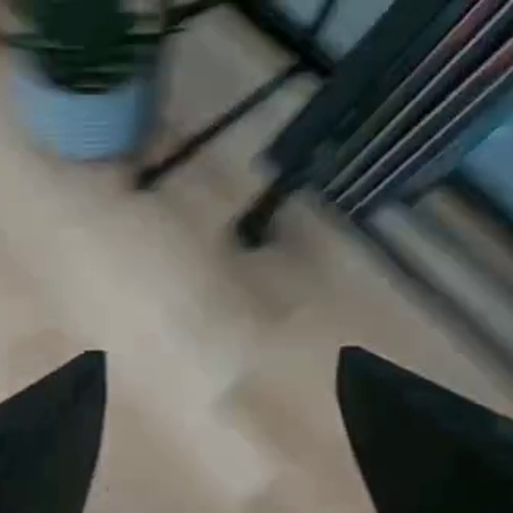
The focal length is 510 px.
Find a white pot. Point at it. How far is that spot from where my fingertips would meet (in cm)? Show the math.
Where the fingertips would meet: at (232, 372), depth ≈ 10.9 cm
White pot: at (92, 127), depth ≈ 32.1 cm
Ahead = object depth − fingertip depth = 32.1 − 10.9 = 21.2 cm
Right of the fingertips ≈ -6.8 cm
Down from the fingertips ≈ -11.8 cm
Total distance = √(ahead² + right² + down²) = √(21.2² + (-6.8)² + (-11.8)²) = 25.2 cm
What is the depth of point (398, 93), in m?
0.207
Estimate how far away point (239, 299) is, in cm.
34.9
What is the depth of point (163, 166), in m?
0.376
